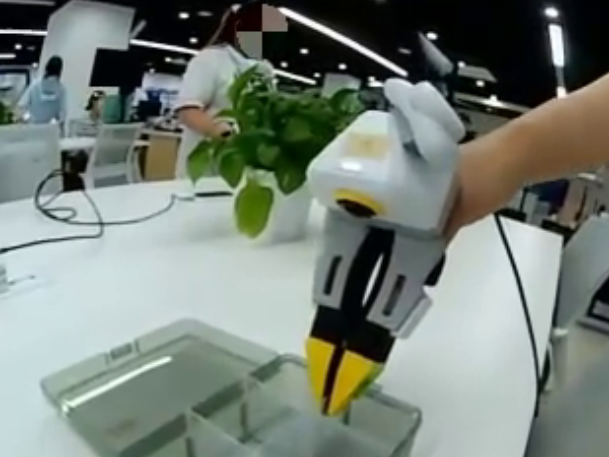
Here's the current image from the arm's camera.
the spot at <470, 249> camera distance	979 millimetres
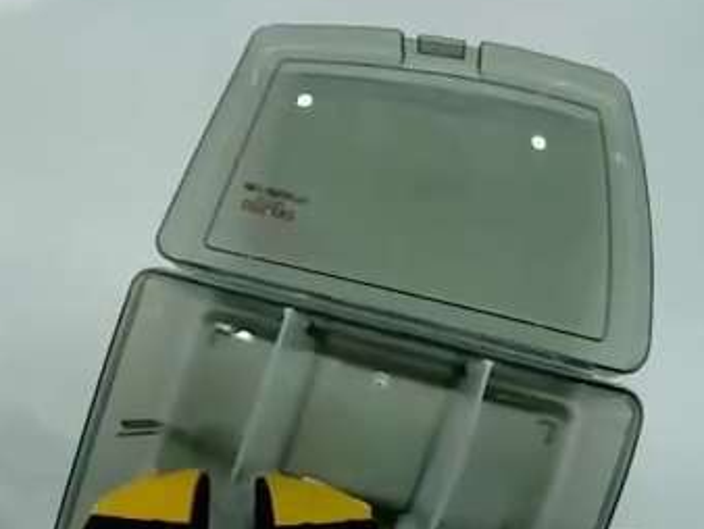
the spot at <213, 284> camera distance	131 millimetres
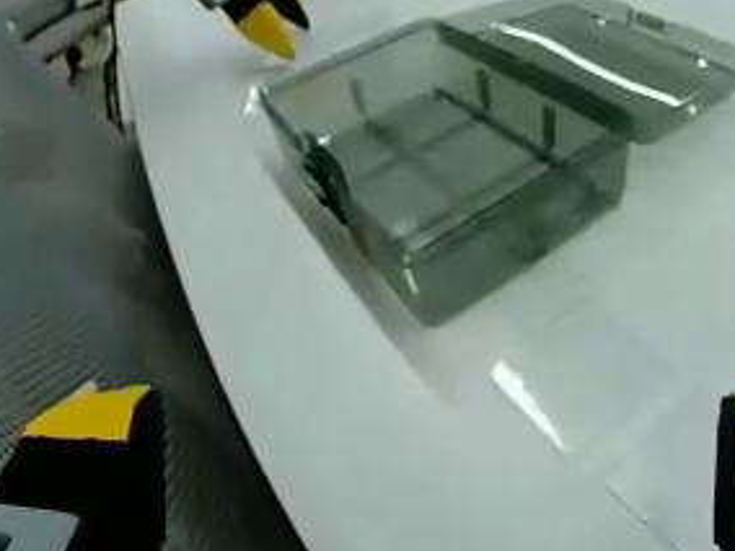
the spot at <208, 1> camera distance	348 millimetres
